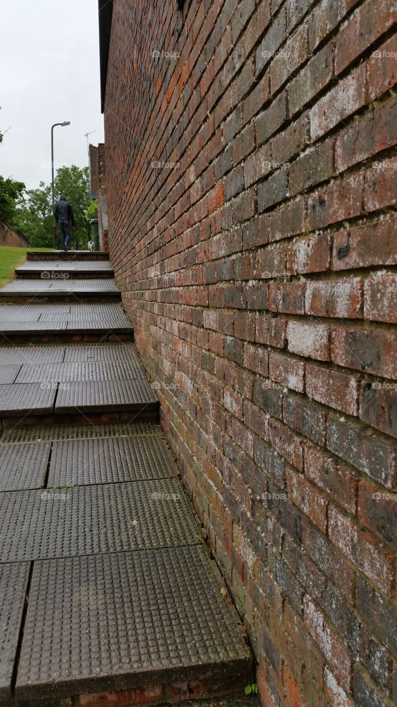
Operator: What distance is pixel x=386, y=51 from the camera at in metres?
Robot: 1.43
Operator: What's the depth of the grey paving slab located at x=126, y=621 in this frame in metres?
Robot: 1.79
Operator: How far away from the viewer does pixel x=381, y=45 sit in metres?
Robot: 1.43
